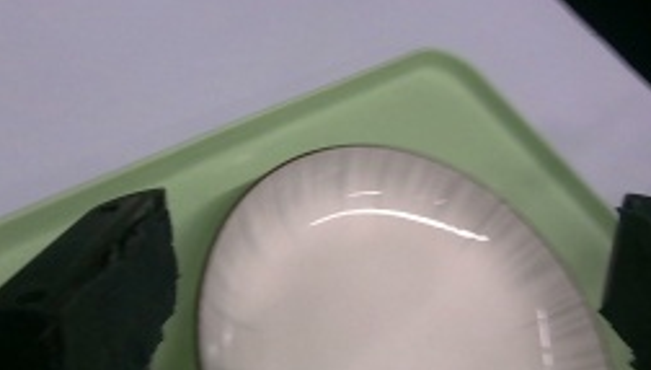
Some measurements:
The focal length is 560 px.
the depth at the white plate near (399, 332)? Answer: 24.3 cm.
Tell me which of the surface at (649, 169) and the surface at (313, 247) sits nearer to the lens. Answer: The surface at (313, 247).
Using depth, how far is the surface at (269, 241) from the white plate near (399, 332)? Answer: 7.0 cm.
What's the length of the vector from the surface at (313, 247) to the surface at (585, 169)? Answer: 22.6 cm.
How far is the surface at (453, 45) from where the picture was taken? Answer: 39.8 cm.
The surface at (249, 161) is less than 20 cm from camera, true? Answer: Nope.
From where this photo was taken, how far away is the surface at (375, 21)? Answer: 37.7 cm.
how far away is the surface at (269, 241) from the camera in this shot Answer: 23.1 cm.
